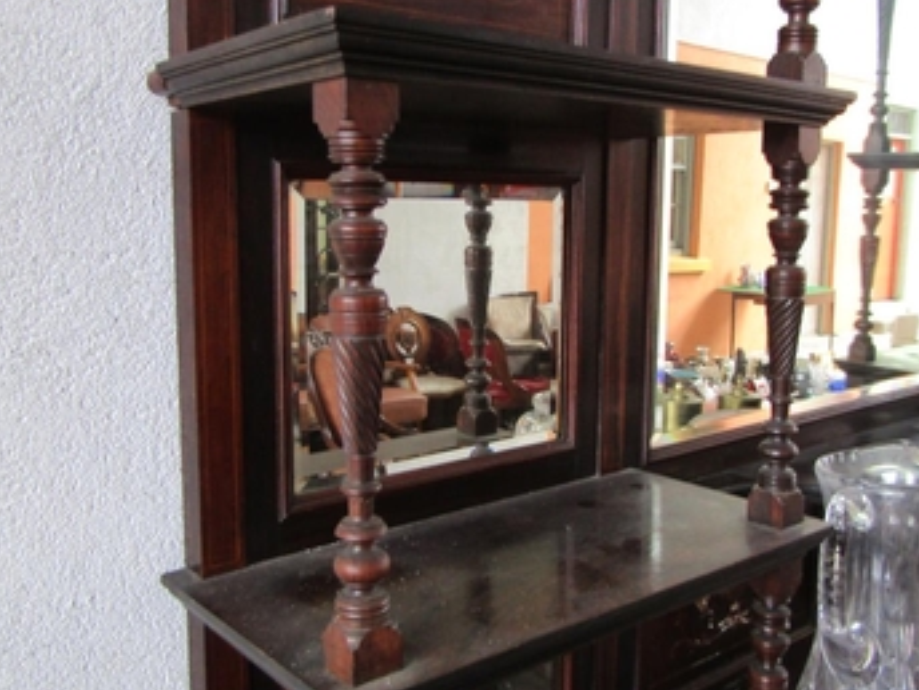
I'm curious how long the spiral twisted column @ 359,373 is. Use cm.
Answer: Approx. 31.3 cm
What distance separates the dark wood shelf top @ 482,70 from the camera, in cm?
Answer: Approx. 65.7 cm
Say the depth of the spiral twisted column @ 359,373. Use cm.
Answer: Approx. 63.3 cm
